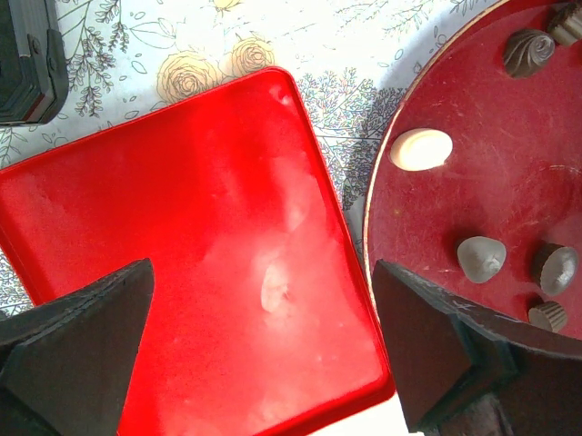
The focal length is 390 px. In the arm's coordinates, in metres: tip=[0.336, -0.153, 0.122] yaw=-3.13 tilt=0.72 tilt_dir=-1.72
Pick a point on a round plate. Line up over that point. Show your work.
Round plate: at (546, 129)
Spot straight below the gripper: (242, 223)
Offset right in the image ≈ 0.211 m
Offset up in the image ≈ 0.064 m
Image right, in the arm's axes = (cos(yaw), sin(yaw)) = (cos(-3.13), sin(-3.13)) = (-1.000, -0.012)
Image up, in the arm's axes = (-sin(yaw), cos(yaw)) = (0.012, -1.000)
Move = offset right · image right + offset up · image up = 0.211 · (-1.000, -0.012) + 0.064 · (0.012, -1.000) = (-0.210, -0.067) m
Target = tip + move = (0.336, -0.153) + (-0.210, -0.067) = (0.126, -0.220) m
Length of the move = √((-0.210)² + (-0.067)²) = 0.220 m
Lined up before moving (within 0.02 m)? 0.220 ≥ 0.02, so no
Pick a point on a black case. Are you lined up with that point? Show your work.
Black case: at (19, 97)
Spot straight below the gripper: (242, 223)
Offset right in the image ≈ -0.106 m
Offset up in the image ≈ 0.069 m
Image right, in the arm's axes = (cos(yaw), sin(yaw)) = (cos(-3.13), sin(-3.13)) = (-1.000, -0.012)
Image up, in the arm's axes = (-sin(yaw), cos(yaw)) = (0.012, -1.000)
Move = offset right · image right + offset up · image up = -0.106 · (-1.000, -0.012) + 0.069 · (0.012, -1.000) = (0.107, -0.068) m
Target = tip + move = (0.336, -0.153) + (0.107, -0.068) = (0.443, -0.221) m
Length of the move = √(0.107² + (-0.068)²) = 0.127 m
Lined up (within 0.02 m)? 0.127 ≥ 0.02, so no
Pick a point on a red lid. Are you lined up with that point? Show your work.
Red lid: at (194, 190)
Spot straight below the gripper: (242, 223)
Offset right in the image ≈ -0.031 m
Offset up in the image ≈ 0.021 m
Image right, in the arm's axes = (cos(yaw), sin(yaw)) = (cos(-3.13), sin(-3.13)) = (-1.000, -0.012)
Image up, in the arm's axes = (-sin(yaw), cos(yaw)) = (0.012, -1.000)
Move = offset right · image right + offset up · image up = -0.031 · (-1.000, -0.012) + 0.021 · (0.012, -1.000) = (0.031, -0.021) m
Target = tip + move = (0.336, -0.153) + (0.031, -0.021) = (0.367, -0.174) m
Length of the move = √(0.031² + (-0.021)²) = 0.037 m
Lined up (within 0.02 m)? 0.037 ≥ 0.02, so no
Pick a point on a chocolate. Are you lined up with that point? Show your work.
Chocolate: at (531, 45)
Spot straight below the gripper: (242, 223)
Offset right in the image ≈ 0.177 m
Offset up in the image ≈ 0.112 m
Image right, in the arm's axes = (cos(yaw), sin(yaw)) = (cos(-3.13), sin(-3.13)) = (-1.000, -0.012)
Image up, in the arm's axes = (-sin(yaw), cos(yaw)) = (0.012, -1.000)
Move = offset right · image right + offset up · image up = 0.177 · (-1.000, -0.012) + 0.112 · (0.012, -1.000) = (-0.176, -0.114) m
Target = tip + move = (0.336, -0.153) + (-0.176, -0.114) = (0.160, -0.267) m
Length of the move = √((-0.176)² + (-0.114)²) = 0.210 m
Lined up (within 0.02 m)? 0.210 ≥ 0.02, so no
